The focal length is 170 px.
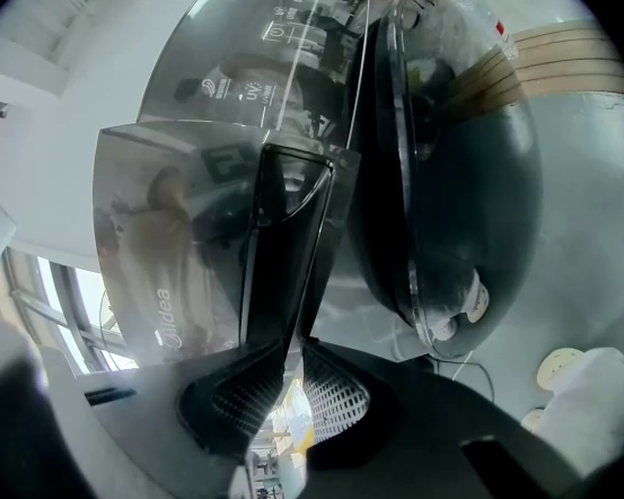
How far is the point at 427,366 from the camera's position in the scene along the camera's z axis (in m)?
0.56

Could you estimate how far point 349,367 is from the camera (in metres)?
0.07

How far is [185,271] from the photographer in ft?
0.32

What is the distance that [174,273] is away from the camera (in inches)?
3.74
